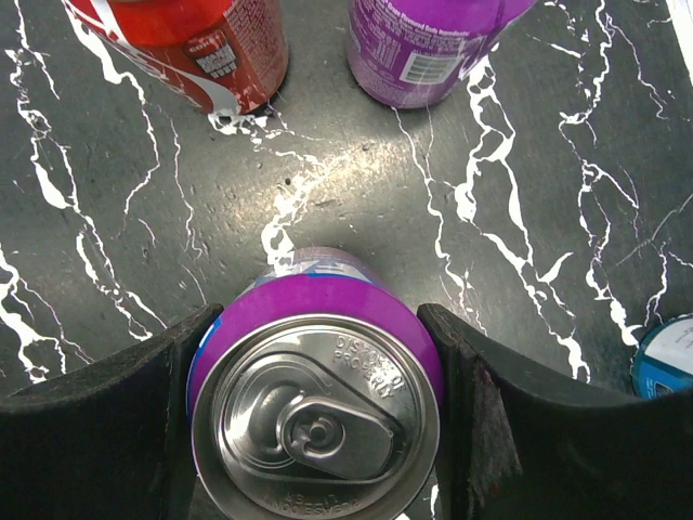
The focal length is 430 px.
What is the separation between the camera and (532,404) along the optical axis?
2.68 inches

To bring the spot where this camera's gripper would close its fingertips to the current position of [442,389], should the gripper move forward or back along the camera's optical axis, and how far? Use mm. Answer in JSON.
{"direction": "back", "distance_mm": 39}

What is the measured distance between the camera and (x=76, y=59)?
22.0 cm

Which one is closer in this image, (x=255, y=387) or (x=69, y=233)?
(x=255, y=387)

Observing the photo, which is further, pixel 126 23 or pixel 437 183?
pixel 437 183

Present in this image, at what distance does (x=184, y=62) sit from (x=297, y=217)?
4.07 inches

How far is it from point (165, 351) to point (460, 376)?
0.071 meters

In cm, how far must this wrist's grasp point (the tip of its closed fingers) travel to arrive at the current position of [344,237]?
9.0

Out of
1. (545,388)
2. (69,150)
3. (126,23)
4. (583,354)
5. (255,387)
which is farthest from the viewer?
(583,354)

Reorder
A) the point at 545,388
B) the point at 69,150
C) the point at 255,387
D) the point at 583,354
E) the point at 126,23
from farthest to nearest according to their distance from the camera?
the point at 583,354
the point at 69,150
the point at 126,23
the point at 255,387
the point at 545,388

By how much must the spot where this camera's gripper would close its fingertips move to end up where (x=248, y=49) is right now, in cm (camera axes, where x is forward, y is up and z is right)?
(0.7, 9.6, -2.8)

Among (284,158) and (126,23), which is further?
(284,158)

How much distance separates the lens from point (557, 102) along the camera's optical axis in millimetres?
230

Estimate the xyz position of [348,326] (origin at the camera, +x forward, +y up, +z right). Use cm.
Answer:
(9.8, -1.4, 0.0)

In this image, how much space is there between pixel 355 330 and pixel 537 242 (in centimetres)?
17.7

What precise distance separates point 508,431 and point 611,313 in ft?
0.677

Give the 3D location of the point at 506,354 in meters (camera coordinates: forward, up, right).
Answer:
(0.097, -0.021, 0.036)

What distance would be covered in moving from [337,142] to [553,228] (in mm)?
129

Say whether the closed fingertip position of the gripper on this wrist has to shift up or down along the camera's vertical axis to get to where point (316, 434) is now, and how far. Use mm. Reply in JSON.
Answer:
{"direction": "down", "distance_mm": 21}

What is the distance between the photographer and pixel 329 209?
0.232 metres

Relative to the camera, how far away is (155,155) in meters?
0.226

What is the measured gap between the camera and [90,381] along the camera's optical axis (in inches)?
3.15

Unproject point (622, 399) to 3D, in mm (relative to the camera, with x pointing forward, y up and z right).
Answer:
(70, -22, 46)

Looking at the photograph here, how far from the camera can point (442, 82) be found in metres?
0.179

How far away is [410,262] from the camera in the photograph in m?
0.236

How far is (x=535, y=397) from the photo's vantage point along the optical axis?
0.069m

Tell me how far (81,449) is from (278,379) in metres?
0.040
